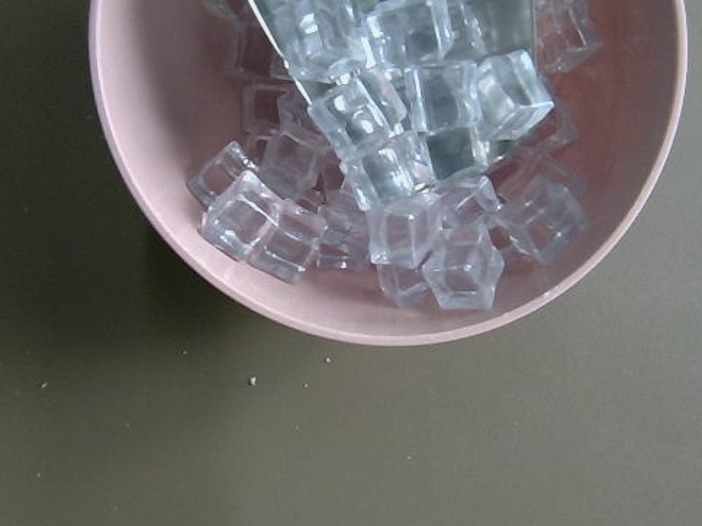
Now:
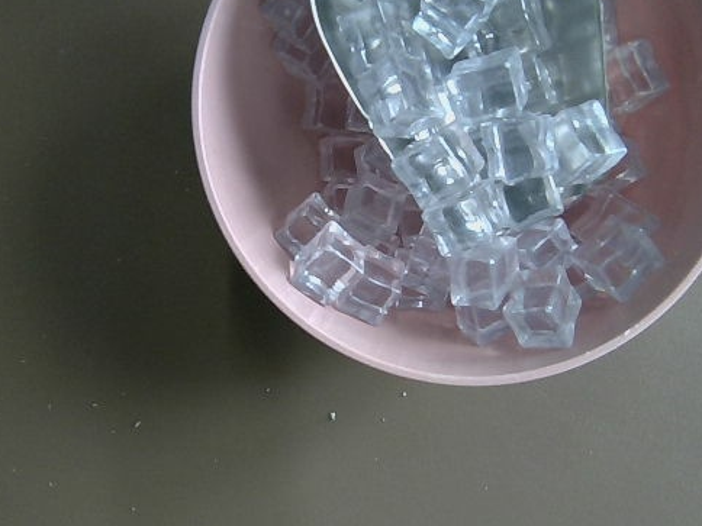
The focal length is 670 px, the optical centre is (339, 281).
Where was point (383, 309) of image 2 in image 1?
[302, 267]
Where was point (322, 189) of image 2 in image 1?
[244, 140]
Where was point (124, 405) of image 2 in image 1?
[29, 365]
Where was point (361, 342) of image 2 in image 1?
[273, 299]
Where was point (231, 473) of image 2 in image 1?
[143, 438]
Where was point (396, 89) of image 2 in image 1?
[314, 27]
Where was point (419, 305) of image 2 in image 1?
[343, 265]
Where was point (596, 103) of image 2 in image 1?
[524, 54]
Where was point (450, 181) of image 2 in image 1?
[369, 130]
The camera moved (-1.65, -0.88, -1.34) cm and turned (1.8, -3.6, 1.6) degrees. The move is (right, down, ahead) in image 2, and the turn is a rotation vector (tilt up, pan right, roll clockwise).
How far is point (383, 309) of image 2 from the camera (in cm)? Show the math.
In image 1: (302, 267)
Lens distortion: small
Without the rotation = (302, 267) rotated by (-1.8, 3.6, -1.6) degrees = (344, 289)
Parallax in x = 344 - 383 = -39 px
Pixels from centre = 344 - 339 = 5 px
Depth = (focal length * move right - pixels from centre * move ahead) / parallax = (670 * (-1.65) - 5 * (-1.34)) / (-39) = (-1105.5 - (-6.7)) / (-39) = -1098.8 / (-39) = 28.2 cm
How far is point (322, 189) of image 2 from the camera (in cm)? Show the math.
In image 1: (244, 140)
Lens distortion: small
Without the rotation = (244, 140) rotated by (-1.8, 3.6, -1.6) degrees = (284, 165)
Parallax in x = 284 - 322 = -38 px
Pixels from centre = 284 - 339 = -55 px
Depth = (focal length * move right - pixels from centre * move ahead) / parallax = (670 * (-1.65) - (-55) * (-1.34)) / (-38) = (-1105.5 - 73.7) / (-38) = -1179.2 / (-38) = 31.0 cm
